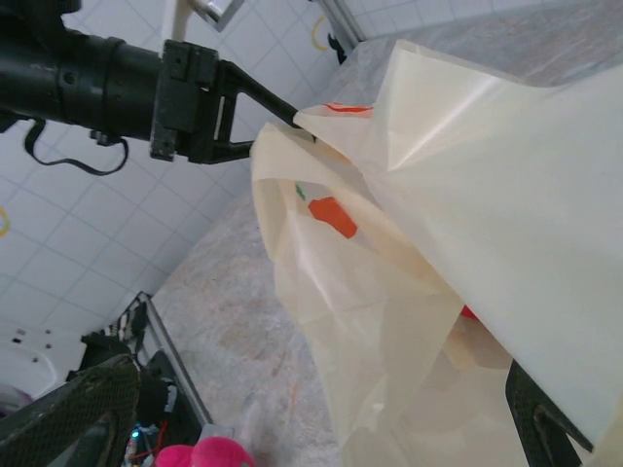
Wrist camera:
Lateral offset direction of the plush toy near (212, 451) relative to the TCP: left or right? Use a full sentence. -> The plush toy near (212, 451) is positioned to the gripper's left.
Along the tool's pointing axis, how far past the tip is the plush toy near (212, 451) (centimeters)? Round it. Use a full sentence. -> For the fingertips to be even with the plush toy near (212, 451), the arm must advance 14cm.
Is the plush toy near (212, 451) higher or lower than the gripper's aim point in the wrist camera, and by what distance (centimeters)? Round it. Use a full sentence. -> In the tool frame, the up-or-down offset from the tool line to the plush toy near (212, 451) is 24cm down.
